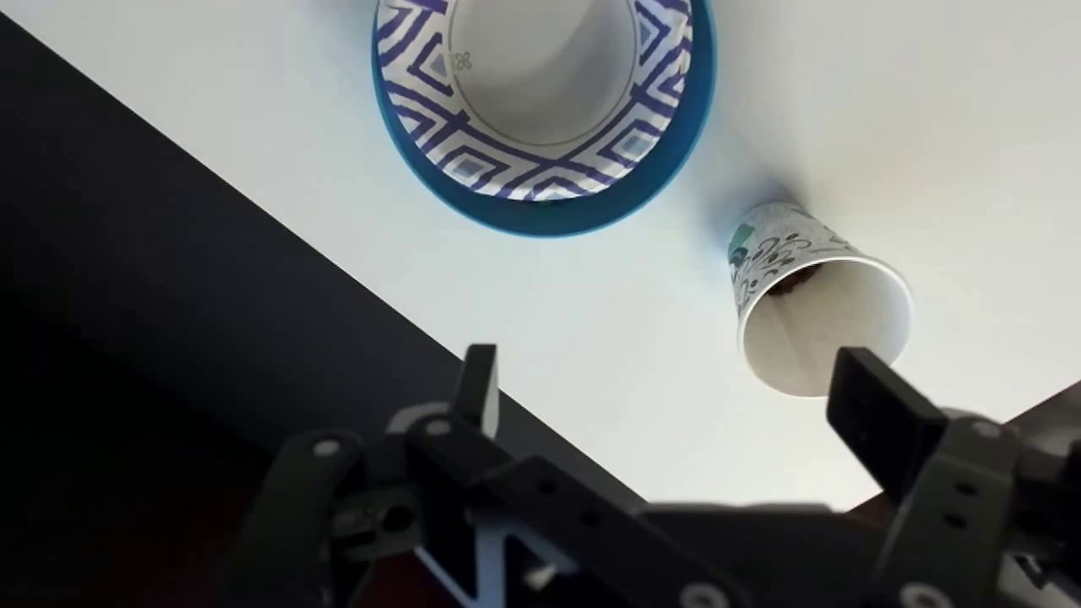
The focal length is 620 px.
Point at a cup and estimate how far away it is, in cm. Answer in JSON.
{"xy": [823, 298], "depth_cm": 38.4}
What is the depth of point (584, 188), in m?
0.317
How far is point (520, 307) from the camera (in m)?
0.451
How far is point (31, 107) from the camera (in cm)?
61.7
